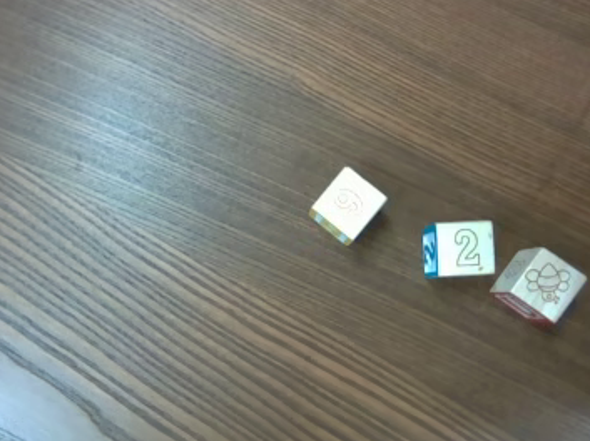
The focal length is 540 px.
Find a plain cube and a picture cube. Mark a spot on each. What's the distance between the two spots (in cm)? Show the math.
Plain cube: pixel (350, 202), depth ≈ 29.6 cm
Picture cube: pixel (540, 283), depth ≈ 28.7 cm
Gap in the image plane ≈ 10.9 cm
Depth gap = 29.6 − 28.7 = 0.9 cm
Distance = √(gap in the image plane² + depth gap²) = √(10.9² + 0.9²) = 10.9 cm
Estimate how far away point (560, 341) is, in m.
0.315
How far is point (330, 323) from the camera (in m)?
0.325
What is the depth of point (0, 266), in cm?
34.1
